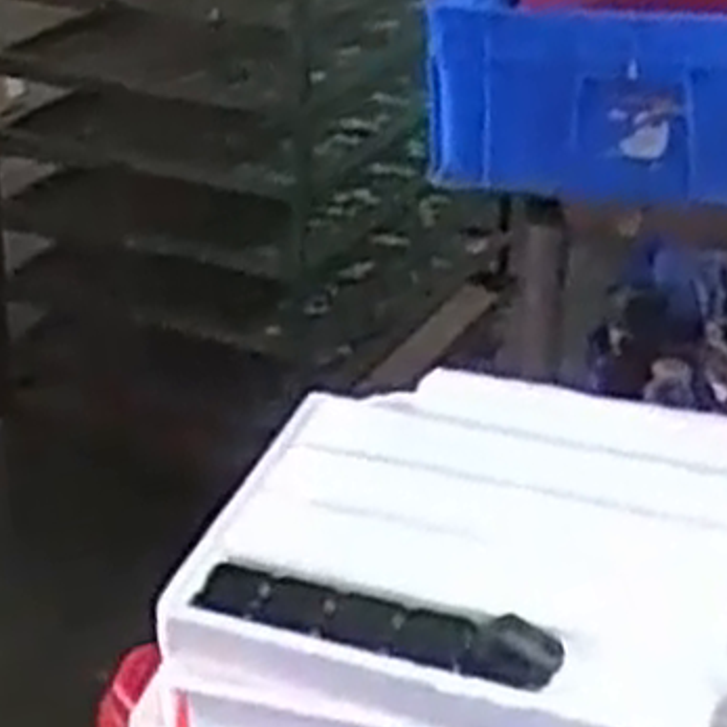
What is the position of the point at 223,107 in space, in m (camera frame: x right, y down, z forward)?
(-0.205, -0.374, 2.354)

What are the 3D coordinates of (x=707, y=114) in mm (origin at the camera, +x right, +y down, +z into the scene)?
(337, -246, 1608)

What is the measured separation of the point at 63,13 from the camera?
2.352m

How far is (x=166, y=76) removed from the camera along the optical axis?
2342 millimetres

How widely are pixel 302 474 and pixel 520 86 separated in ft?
2.542

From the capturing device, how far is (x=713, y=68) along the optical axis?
1572mm

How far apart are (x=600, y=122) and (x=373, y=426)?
0.720 metres

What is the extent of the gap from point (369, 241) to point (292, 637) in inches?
72.53

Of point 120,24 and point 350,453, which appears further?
point 120,24

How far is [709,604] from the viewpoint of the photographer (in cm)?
89.1

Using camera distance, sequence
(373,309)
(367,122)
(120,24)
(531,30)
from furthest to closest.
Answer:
(373,309)
(367,122)
(120,24)
(531,30)

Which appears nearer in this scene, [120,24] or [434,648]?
[434,648]

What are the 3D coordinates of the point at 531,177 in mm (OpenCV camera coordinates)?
(174, -195, 1697)

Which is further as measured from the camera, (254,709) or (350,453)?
(350,453)

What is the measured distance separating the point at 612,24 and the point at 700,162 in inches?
7.09

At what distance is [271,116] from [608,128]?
778 millimetres

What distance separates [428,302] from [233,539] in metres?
2.106

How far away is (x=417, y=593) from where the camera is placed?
0.893m

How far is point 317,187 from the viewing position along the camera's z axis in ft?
7.898

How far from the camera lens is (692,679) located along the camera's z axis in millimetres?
837

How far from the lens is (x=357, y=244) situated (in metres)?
2.570

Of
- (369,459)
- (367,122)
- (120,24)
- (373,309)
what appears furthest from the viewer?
(373,309)

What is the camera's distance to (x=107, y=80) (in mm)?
2378
